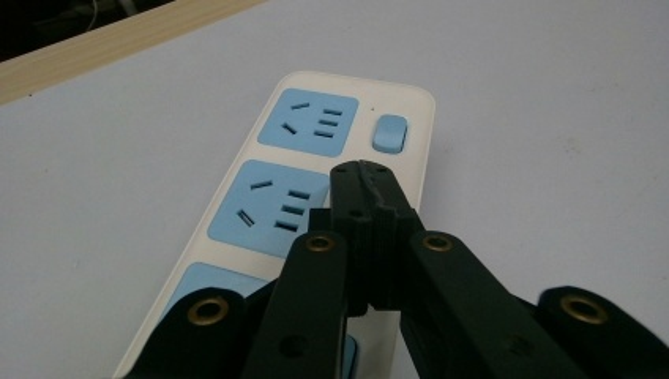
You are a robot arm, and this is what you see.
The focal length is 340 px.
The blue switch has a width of 1.1 centimeters.
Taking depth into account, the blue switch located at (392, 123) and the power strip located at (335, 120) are 2.3 centimeters apart.
